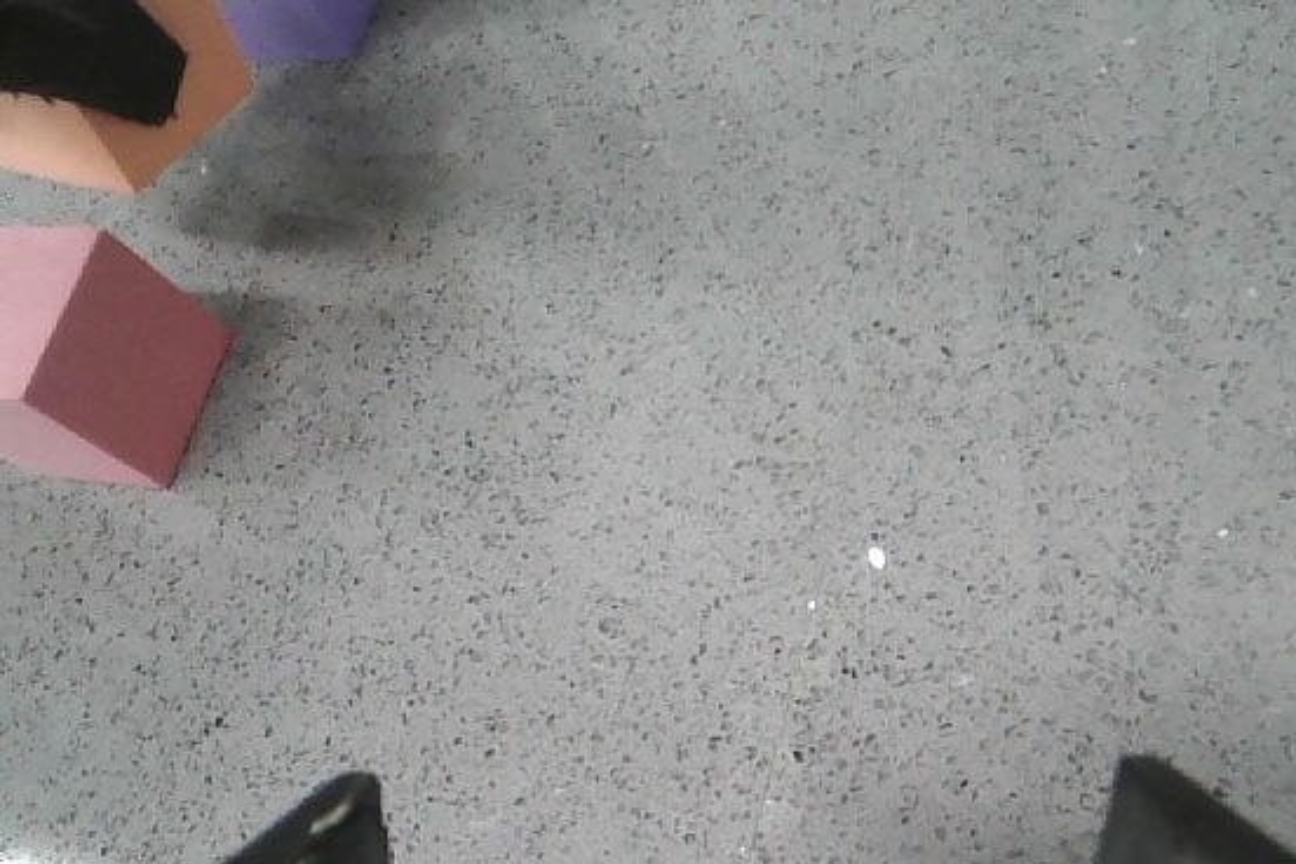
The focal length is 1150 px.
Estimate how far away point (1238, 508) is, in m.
0.282
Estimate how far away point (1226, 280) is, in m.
0.307
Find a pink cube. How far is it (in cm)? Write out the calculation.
Position in the image: (111, 358)
Edges: (116, 240), (116, 482)
Size in the image = 482 - 240 = 242 px
True size ~ 7.6 cm
Depth = focal length * true size / size in the image = 1150 * 7.6 / 242 = 36.1 cm
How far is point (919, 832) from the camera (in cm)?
27.3
